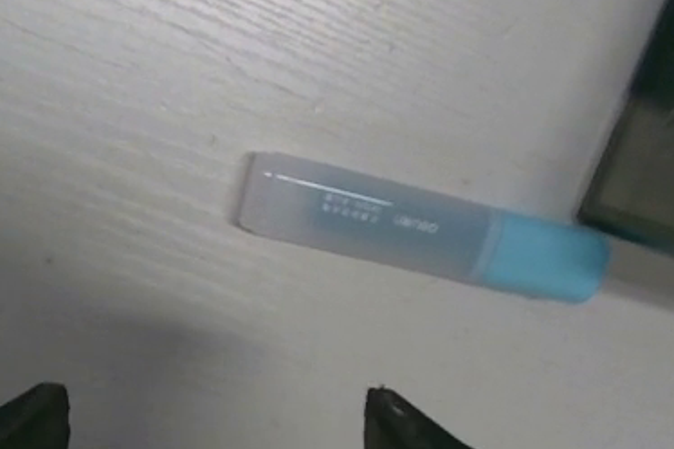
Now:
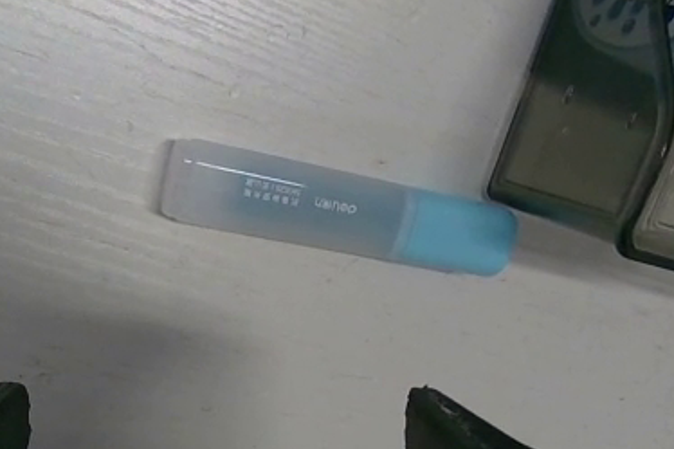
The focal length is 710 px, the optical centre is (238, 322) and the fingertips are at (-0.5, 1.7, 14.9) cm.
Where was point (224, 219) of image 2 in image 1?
[301, 233]
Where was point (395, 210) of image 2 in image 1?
[478, 231]
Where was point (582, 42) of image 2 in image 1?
out of view
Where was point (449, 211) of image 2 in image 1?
[536, 235]
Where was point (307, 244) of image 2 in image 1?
[384, 262]
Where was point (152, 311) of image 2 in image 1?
[225, 321]
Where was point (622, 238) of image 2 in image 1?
out of view
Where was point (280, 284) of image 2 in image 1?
[355, 301]
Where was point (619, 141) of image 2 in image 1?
out of view
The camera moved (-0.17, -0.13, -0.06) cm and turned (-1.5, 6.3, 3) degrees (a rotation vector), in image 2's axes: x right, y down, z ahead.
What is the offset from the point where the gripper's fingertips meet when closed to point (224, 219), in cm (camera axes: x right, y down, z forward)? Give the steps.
Match in image 1: (301, 233)
Lens distortion: small
With the camera's turn undone = (301, 233) rotated by (1.5, -6.3, -3) degrees = (218, 213)
Parallax in x = 218 − 224 = -6 px, too small to triangulate
Depth ≈ 20.3 cm
Right of the camera = (x − centre x) × depth / focal length = (224 − 238) × 20.3 / 710 = -0.4 cm
Down from the camera = (y − centre y) × depth / focal length = (219 − 322) × 20.3 / 710 = -2.9 cm
From the fingertips = (right, down, depth) − fingertips = (-0.4, -2.9, 20.3) − (-0.5, 1.7, 14.9) = (0.1, -4.6, 5.4) cm
Would closing now pinch that exact spot? no
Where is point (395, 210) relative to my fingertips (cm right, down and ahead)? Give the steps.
Match in image 1: (478, 231)
Lens distortion: small
With the camera's turn undone = (478, 231) rotated by (1.5, -6.3, -3) degrees = (389, 205)
Parallax in x = 389 − 395 = -6 px, too small to triangulate
Depth ≈ 21.5 cm
Right of the camera = (x − centre x) × depth / focal length = (395 − 238) × 21.5 / 710 = 4.8 cm
Down from the camera = (y − centre y) × depth / focal length = (210 − 322) × 21.5 / 710 = -3.4 cm
From the fingertips = (right, down, depth) − fingertips = (4.8, -3.4, 21.5) − (-0.5, 1.7, 14.9) = (5.3, -5.1, 6.6) cm
Would closing now pinch that exact spot? no
